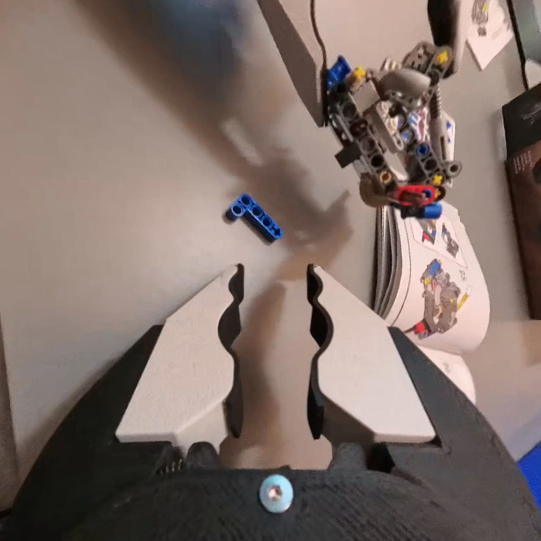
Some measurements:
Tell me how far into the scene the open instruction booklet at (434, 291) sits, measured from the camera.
Approx. 19.9 centimeters

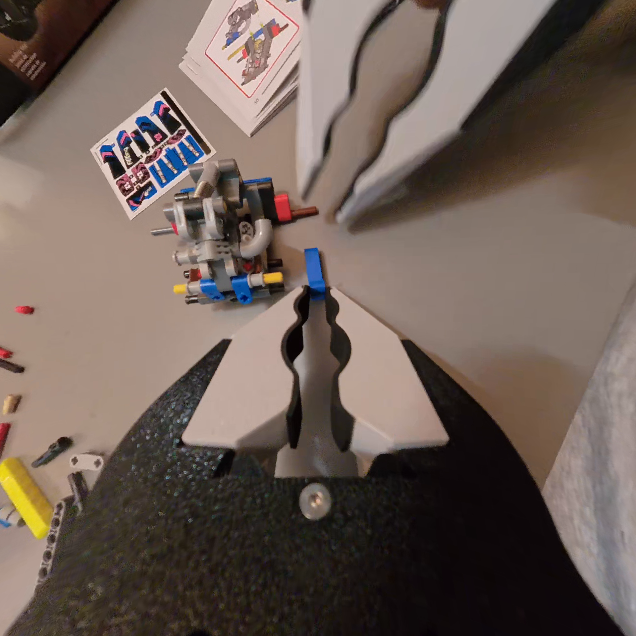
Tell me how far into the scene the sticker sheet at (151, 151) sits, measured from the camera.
Approx. 20.3 centimeters

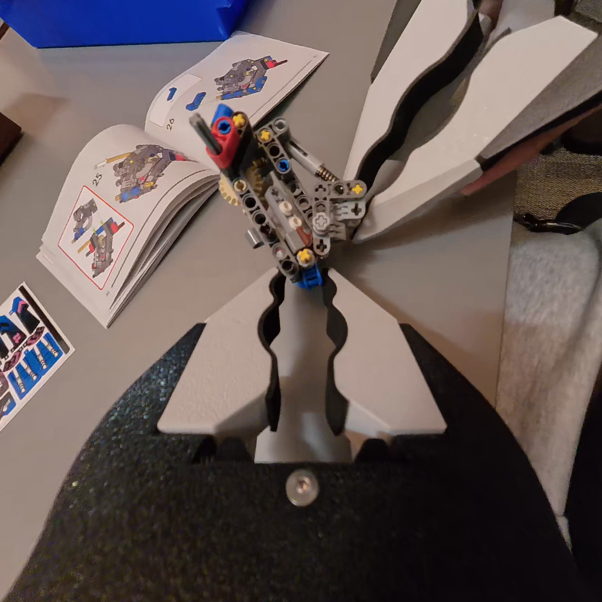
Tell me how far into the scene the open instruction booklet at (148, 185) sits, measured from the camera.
Approx. 18.7 centimeters

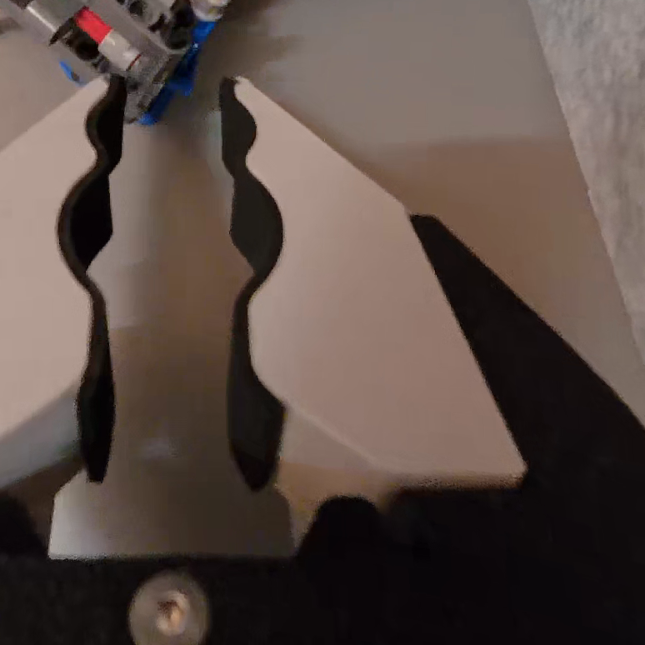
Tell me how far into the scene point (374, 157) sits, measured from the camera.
Approx. 17.7 centimeters

